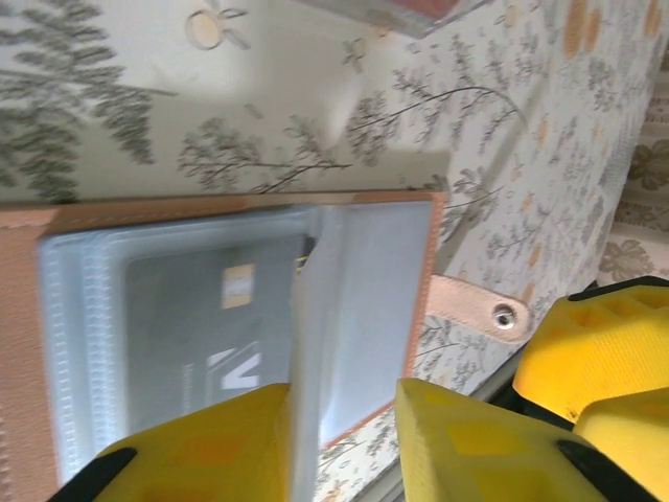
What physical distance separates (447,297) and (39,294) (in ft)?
0.511

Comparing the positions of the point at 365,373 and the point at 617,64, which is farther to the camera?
the point at 617,64

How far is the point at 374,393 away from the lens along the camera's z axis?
0.177 metres

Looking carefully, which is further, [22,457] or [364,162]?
[364,162]

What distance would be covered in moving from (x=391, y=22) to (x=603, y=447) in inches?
5.29

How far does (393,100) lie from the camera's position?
146 mm

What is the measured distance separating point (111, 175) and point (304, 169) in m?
0.055

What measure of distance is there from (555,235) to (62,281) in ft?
1.216

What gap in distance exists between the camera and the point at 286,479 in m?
0.082

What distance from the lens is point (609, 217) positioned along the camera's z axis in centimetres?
52.8

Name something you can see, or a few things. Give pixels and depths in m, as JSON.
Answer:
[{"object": "card holder", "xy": [21, 314], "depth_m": 0.077}, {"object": "dark card", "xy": [209, 314], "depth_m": 0.099}, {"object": "pocket leaf", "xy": [303, 345], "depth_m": 0.130}]

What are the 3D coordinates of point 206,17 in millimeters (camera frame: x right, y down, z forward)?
(-30, -53, 91)

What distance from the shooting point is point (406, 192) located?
0.540 ft

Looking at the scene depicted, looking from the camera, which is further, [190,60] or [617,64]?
[617,64]

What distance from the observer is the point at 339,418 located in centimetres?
16.1

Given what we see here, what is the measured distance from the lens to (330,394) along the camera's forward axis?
153 mm

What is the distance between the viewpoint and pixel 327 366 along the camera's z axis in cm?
14.6

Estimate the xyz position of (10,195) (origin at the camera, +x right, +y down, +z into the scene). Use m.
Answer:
(-0.060, -0.010, 0.074)
